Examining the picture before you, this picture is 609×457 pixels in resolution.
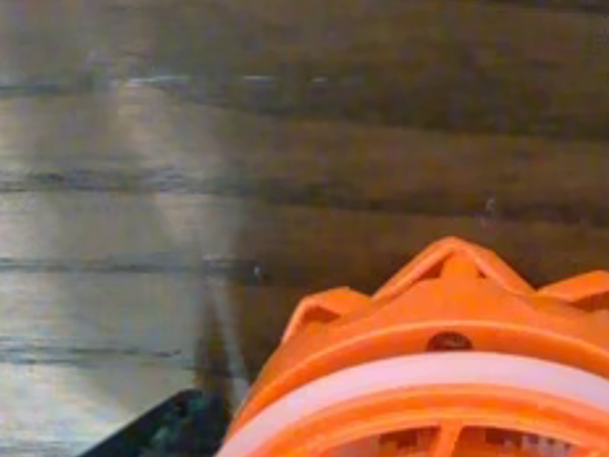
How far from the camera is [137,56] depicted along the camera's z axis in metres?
0.088

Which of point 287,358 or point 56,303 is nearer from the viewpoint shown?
point 287,358

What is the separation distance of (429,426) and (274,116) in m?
0.035

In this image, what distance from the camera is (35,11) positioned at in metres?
0.088

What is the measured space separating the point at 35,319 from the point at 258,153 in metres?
0.034

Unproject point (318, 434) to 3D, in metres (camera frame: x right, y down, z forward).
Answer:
(0.002, 0.016, 0.071)

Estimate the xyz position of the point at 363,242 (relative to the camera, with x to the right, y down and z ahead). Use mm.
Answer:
(6, 1, 90)

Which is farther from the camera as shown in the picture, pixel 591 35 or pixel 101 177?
pixel 101 177

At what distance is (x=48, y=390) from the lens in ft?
0.361

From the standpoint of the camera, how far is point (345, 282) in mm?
93

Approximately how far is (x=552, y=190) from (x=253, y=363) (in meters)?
0.040

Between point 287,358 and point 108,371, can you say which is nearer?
point 287,358

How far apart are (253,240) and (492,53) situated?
0.033 metres

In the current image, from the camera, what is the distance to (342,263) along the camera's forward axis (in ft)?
0.302

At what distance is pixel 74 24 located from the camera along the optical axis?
0.287 feet

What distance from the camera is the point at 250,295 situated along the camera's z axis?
0.097 metres

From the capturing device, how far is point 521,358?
6.8cm

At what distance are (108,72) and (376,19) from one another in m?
0.027

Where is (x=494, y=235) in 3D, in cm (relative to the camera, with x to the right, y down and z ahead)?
(1.9, 0.1, 8.6)

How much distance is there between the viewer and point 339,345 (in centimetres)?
7.5

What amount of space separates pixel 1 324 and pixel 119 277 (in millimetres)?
16
